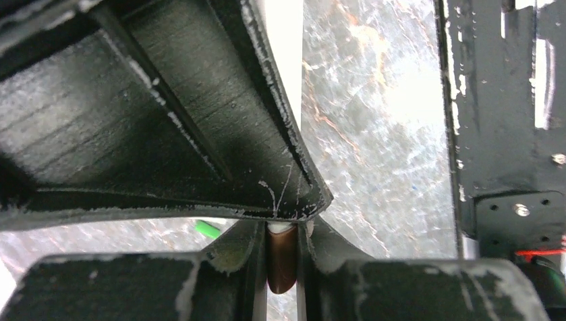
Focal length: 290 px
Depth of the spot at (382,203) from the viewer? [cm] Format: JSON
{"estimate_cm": 30.2}
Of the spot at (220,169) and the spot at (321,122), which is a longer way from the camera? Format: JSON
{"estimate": "spot at (321,122)"}
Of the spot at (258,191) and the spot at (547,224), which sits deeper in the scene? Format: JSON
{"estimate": "spot at (547,224)"}
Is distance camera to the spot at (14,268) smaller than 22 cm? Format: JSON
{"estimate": false}
